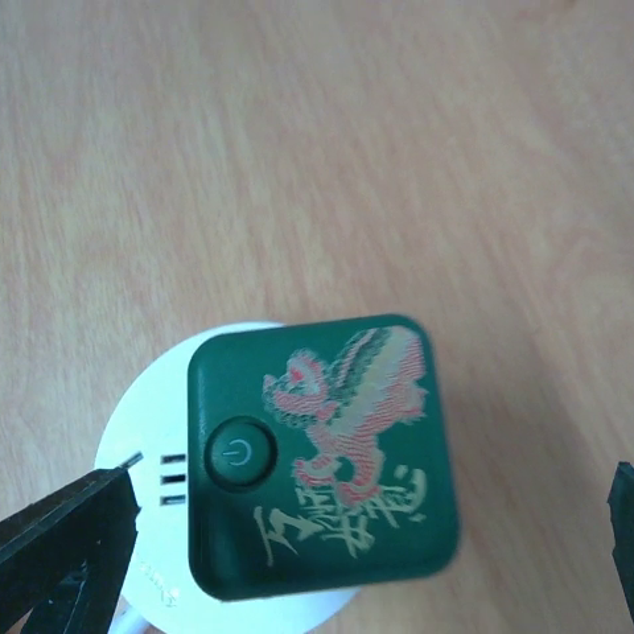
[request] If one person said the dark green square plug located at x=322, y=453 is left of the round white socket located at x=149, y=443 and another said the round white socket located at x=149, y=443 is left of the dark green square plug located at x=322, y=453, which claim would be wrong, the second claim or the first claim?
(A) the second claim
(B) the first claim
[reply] (B) the first claim
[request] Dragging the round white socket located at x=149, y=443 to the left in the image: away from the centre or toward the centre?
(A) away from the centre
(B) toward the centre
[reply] (A) away from the centre
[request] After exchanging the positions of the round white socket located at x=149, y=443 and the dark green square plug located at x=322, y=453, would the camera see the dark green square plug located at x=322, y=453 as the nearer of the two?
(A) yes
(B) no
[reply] (B) no
